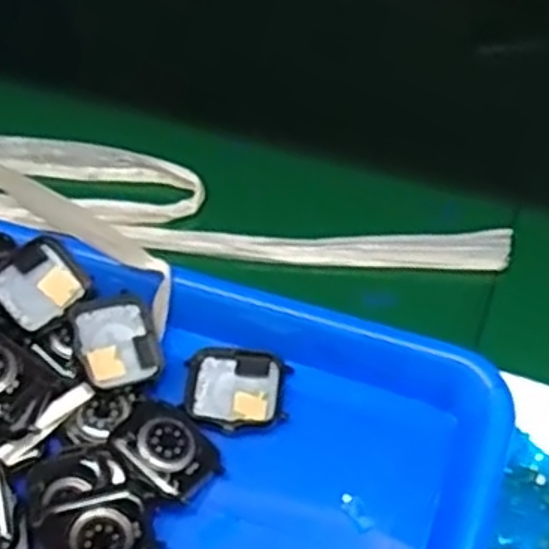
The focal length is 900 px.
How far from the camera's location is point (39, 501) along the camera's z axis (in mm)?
372

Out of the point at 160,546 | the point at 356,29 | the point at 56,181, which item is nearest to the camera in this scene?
the point at 160,546

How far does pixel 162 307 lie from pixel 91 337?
0.114 feet

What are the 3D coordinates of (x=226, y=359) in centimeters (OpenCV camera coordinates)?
(-2.2, 4.0, 41.6)

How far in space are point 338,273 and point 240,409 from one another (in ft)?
0.287

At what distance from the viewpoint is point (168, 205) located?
464 mm

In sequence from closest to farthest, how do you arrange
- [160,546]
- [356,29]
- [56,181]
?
[160,546], [56,181], [356,29]

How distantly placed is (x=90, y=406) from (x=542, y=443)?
0.654 feet

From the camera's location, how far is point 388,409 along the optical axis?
0.397 meters

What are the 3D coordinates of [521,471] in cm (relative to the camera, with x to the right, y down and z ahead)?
(10.6, 8.5, 38.7)

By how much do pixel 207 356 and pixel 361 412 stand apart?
2.94 inches

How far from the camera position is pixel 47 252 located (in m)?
0.418

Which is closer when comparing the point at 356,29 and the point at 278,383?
the point at 278,383

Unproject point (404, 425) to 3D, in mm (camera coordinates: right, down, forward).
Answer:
(57, 66, 394)

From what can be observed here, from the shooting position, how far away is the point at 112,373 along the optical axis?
40.4 cm

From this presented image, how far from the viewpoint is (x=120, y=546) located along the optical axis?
1.178 ft

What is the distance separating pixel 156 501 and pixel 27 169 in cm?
21.0

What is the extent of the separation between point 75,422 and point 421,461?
0.504 feet

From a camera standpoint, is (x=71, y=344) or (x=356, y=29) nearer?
(x=71, y=344)

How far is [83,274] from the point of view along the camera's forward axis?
0.423 meters

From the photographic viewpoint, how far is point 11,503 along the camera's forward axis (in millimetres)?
371

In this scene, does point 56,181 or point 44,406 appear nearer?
point 44,406

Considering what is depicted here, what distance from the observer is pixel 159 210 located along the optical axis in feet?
1.525
